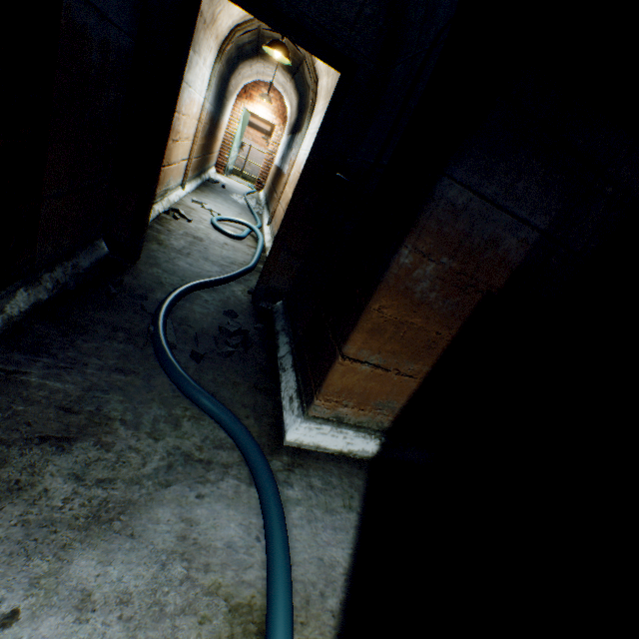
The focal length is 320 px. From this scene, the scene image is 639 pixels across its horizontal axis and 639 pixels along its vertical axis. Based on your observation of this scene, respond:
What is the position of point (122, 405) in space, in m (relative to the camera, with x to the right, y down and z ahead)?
(-0.98, 0.43, 1.59)

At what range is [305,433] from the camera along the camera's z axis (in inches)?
73.7

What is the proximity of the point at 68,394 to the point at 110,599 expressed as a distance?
2.99 feet

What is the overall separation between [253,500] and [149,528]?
1.42 feet

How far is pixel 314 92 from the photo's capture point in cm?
543

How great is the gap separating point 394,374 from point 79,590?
155 centimetres

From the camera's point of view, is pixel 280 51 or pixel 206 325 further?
pixel 280 51

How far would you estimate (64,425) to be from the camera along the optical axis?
4.55 feet

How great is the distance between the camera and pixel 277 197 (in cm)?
673

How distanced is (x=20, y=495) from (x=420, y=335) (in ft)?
5.91

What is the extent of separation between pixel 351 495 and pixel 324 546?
35 centimetres

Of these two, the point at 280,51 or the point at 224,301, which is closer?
the point at 224,301

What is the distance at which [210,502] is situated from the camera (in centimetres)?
138

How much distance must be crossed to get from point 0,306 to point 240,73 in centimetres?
854

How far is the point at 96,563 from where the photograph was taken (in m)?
1.05

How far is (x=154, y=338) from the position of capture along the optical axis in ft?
6.61

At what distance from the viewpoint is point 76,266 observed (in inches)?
90.9

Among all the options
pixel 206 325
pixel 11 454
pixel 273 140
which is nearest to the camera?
pixel 11 454

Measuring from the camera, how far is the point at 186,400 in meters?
1.80

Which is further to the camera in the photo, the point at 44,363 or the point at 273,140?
the point at 273,140

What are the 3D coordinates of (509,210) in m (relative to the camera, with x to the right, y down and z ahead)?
(0.89, -0.51, 1.49)

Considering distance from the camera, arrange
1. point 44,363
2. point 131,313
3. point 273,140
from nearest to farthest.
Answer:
point 44,363
point 131,313
point 273,140

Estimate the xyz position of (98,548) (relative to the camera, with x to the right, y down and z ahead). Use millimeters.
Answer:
(-751, 778, 1085)
